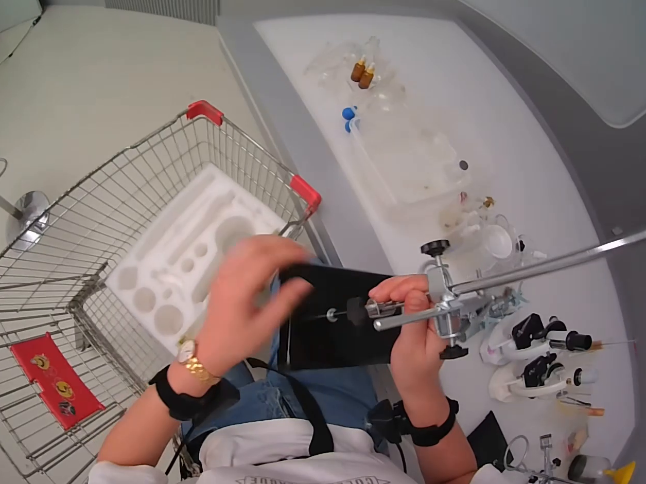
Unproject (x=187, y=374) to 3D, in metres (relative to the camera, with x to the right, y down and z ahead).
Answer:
(-0.138, 0.134, 0.282)

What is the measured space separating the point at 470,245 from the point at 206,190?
67.0 centimetres

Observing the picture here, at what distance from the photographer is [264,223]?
820 mm

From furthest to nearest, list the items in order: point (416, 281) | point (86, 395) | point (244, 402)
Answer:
1. point (86, 395)
2. point (244, 402)
3. point (416, 281)

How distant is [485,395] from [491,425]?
8.7cm

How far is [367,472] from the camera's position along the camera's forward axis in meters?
0.23

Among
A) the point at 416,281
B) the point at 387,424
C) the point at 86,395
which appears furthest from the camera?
the point at 86,395

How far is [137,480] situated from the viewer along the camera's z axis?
0.21 metres

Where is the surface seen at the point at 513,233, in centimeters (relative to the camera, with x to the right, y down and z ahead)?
(45.8, -2.8, 66.5)

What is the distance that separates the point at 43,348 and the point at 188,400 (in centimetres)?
66.8

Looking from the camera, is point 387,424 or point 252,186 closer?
point 387,424

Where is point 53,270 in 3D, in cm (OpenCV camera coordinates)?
(-73.3, 6.6, 63.6)

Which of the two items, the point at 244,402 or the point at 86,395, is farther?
the point at 86,395

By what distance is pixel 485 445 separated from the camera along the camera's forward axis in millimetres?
630

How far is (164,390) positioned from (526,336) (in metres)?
0.73

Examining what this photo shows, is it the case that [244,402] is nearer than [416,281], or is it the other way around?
[416,281]

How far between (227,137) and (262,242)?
55.0 centimetres

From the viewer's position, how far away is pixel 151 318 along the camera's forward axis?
71.5 cm

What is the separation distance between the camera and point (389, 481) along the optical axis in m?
0.21

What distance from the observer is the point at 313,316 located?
0.41 m

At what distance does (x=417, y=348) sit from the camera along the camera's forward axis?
0.25m

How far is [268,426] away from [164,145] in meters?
0.70

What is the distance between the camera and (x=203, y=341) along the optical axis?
28.8 cm
